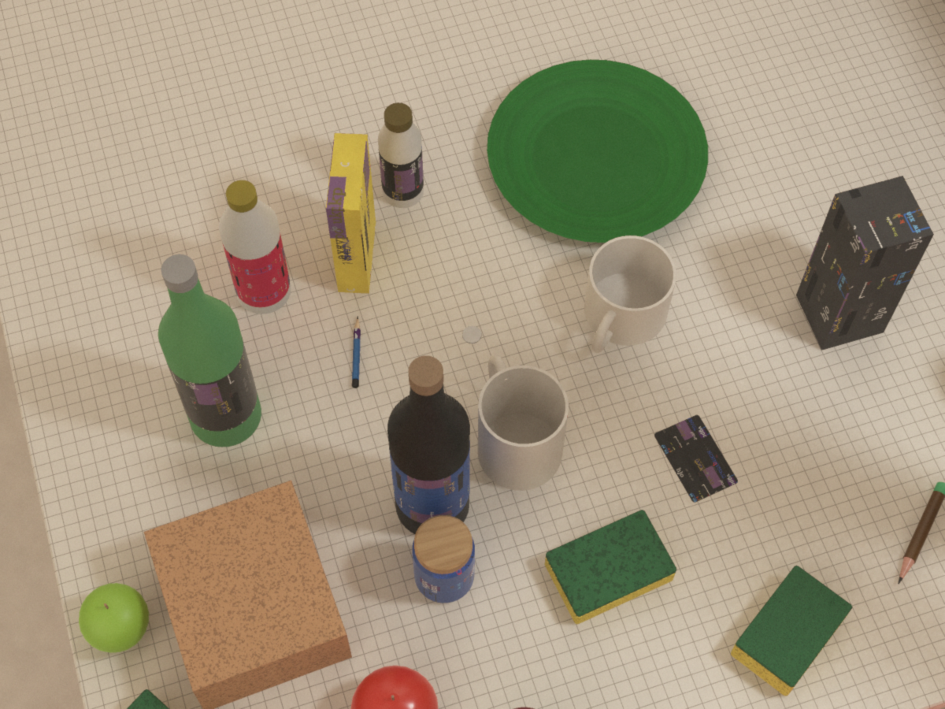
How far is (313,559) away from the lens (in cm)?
147.0

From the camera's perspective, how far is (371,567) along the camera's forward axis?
5.076ft

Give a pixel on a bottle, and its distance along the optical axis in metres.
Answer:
[207, 358], 1.438 metres

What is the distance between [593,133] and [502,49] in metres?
0.163

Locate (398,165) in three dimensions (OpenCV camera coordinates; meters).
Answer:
(-0.080, -0.205, 1.667)

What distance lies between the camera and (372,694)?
1.416 meters

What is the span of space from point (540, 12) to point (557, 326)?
1.418 feet

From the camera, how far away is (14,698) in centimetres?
223.5

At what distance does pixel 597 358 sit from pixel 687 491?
0.176m

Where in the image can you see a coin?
(472, 334)

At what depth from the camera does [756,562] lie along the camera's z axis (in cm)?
155.2

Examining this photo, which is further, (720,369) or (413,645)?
(720,369)

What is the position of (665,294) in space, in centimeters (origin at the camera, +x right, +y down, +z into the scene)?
(20.9, -6.5, 167.5)

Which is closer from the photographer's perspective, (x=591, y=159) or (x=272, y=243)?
(x=272, y=243)

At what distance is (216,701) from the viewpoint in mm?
1464

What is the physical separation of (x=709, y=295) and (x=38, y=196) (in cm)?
76.2

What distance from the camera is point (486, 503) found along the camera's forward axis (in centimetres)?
157.9

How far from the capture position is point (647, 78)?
5.911 feet

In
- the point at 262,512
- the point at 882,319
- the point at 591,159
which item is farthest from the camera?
the point at 591,159
